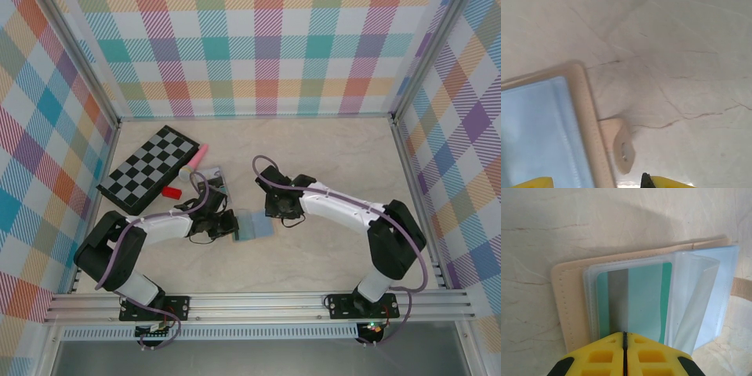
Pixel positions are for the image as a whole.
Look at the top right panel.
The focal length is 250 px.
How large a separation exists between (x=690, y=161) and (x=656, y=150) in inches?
0.93

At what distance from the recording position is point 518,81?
16.8 centimetres

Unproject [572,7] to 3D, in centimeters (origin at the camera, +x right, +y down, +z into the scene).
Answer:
(-3.5, -5.6, 16.2)

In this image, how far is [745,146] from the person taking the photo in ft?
0.565

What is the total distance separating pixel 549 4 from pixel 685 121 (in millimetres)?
118

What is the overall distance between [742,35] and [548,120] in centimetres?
13.3

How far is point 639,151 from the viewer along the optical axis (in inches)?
6.81

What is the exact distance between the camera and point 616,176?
17.6 centimetres

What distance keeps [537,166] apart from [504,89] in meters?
0.059

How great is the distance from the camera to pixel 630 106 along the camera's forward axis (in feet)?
0.556

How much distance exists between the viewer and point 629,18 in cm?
16.2

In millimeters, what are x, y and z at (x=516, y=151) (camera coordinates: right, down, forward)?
(-75, 40, 165)

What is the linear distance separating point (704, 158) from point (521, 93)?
129 millimetres

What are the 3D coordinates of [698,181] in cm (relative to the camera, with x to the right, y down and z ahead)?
(4.8, 5.9, 17.5)

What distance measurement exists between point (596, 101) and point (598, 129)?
1.9 cm

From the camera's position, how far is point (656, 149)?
0.173 meters

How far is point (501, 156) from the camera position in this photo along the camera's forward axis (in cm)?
16.6

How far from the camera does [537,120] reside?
0.528 ft
